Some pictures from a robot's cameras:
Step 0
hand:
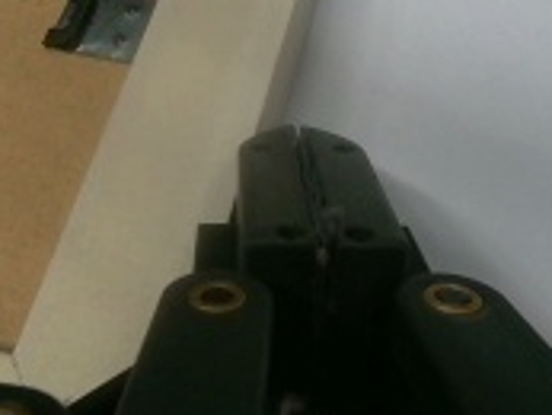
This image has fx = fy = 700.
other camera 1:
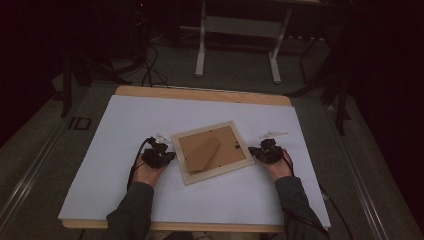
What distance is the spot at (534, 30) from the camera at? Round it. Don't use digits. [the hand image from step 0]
thirteen centimetres

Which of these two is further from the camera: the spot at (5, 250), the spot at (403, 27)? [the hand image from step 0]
the spot at (403, 27)

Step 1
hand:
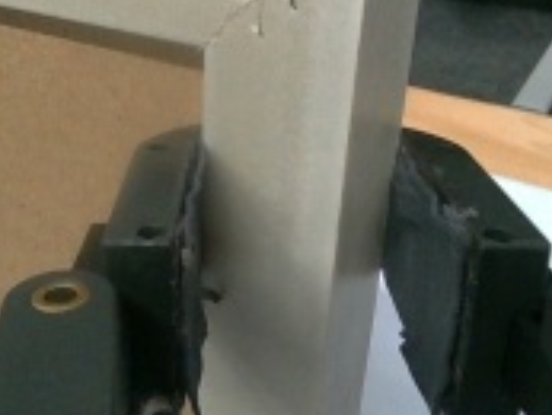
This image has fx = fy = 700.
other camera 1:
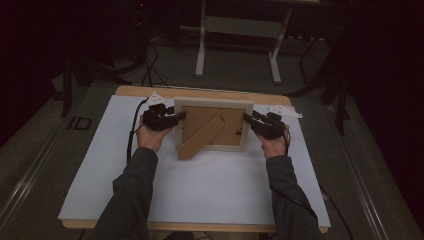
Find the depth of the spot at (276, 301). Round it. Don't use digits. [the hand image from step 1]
nine centimetres

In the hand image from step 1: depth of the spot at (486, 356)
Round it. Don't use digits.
eight centimetres

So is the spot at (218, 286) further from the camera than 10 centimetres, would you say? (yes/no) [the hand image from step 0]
no

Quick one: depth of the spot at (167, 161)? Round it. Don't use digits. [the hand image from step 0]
eleven centimetres

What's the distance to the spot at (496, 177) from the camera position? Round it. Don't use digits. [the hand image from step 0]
twelve centimetres

